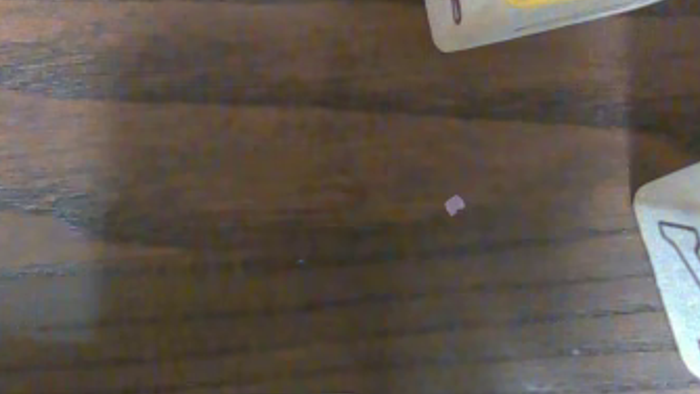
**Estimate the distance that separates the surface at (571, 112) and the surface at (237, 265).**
Approximately 0.051 m.

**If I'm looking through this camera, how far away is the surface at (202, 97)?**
Approximately 0.096 m.

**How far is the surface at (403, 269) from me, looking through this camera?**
Approximately 0.100 m.

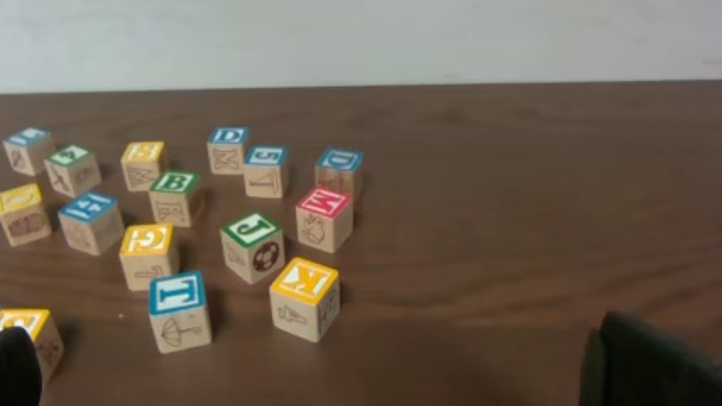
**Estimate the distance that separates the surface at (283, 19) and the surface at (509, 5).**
Approximately 0.240 m.

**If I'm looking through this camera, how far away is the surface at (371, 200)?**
Approximately 0.431 m.

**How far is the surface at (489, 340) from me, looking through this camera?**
Approximately 0.319 m.

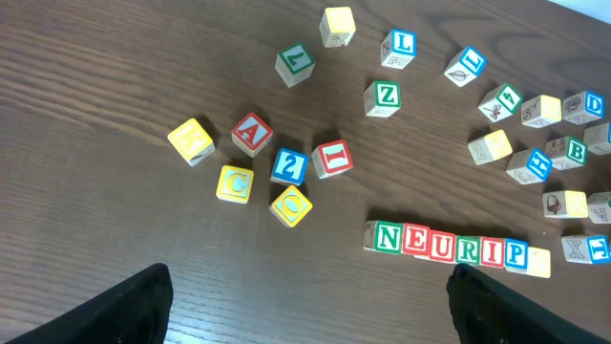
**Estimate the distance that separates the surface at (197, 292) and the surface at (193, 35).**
Approximately 0.267 m.

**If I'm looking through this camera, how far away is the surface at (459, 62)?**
Approximately 0.366 m.

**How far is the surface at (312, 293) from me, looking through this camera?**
Approximately 0.314 m.

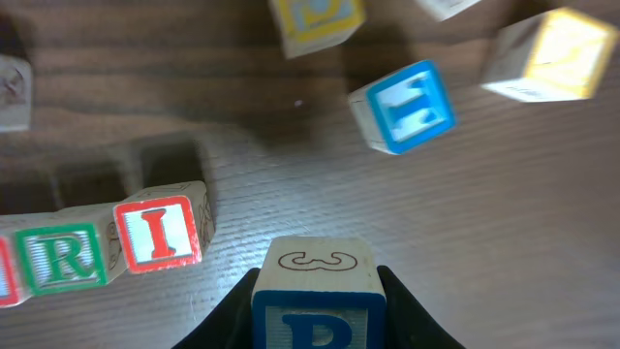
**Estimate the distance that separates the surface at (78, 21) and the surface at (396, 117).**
Approximately 0.143 m.

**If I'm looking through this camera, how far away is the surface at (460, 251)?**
Approximately 0.177 m.

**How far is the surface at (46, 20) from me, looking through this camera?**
Approximately 0.134 m.

